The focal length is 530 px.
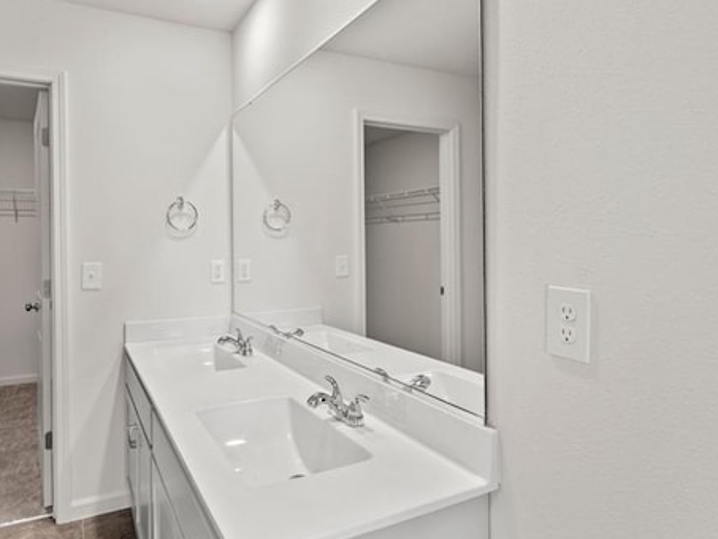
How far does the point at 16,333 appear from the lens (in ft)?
14.3

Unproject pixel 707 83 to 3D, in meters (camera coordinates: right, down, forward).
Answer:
(0.47, -0.25, 0.74)

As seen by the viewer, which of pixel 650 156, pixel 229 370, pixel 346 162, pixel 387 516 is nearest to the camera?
pixel 650 156

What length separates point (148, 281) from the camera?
2.40 meters

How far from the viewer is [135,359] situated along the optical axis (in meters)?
2.08

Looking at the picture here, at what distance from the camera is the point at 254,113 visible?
228cm

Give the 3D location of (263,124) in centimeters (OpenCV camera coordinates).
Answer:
(-40, -61, 220)

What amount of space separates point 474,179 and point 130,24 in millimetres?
1961

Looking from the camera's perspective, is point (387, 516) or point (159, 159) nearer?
point (387, 516)

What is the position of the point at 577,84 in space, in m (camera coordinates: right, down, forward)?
(0.37, -0.31, 0.92)

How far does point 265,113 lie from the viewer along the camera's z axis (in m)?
2.17

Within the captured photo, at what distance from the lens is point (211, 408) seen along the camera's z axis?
1469mm

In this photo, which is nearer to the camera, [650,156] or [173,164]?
[650,156]

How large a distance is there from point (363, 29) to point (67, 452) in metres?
2.12

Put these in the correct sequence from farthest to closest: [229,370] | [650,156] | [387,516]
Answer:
[229,370] → [387,516] → [650,156]

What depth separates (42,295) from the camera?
247 centimetres

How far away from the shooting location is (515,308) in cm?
107

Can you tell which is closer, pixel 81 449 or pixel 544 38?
pixel 544 38

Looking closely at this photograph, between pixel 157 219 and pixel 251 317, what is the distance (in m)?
0.64

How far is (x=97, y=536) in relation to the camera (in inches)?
86.3

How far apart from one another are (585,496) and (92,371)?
2.08m

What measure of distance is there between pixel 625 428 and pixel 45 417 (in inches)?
98.6

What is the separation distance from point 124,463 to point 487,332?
2.00m
